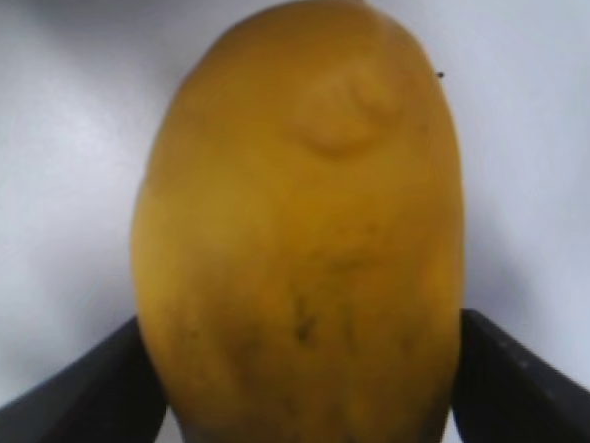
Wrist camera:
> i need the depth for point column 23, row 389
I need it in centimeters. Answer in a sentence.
Seen from the camera, point column 23, row 389 lies at a depth of 13.0 centimeters.
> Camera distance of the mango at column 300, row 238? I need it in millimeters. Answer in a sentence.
The mango at column 300, row 238 appears at a camera distance of 74 millimeters.
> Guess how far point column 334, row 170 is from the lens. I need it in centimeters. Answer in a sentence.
From the lens, point column 334, row 170 is about 7.5 centimeters away.
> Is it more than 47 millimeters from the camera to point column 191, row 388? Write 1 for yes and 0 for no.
1
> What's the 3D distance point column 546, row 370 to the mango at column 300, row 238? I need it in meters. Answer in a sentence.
The actual distance between point column 546, row 370 and the mango at column 300, row 238 is close to 0.052 meters.
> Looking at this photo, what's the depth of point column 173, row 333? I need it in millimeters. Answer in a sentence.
Measured from the camera, point column 173, row 333 is 82 millimeters away.
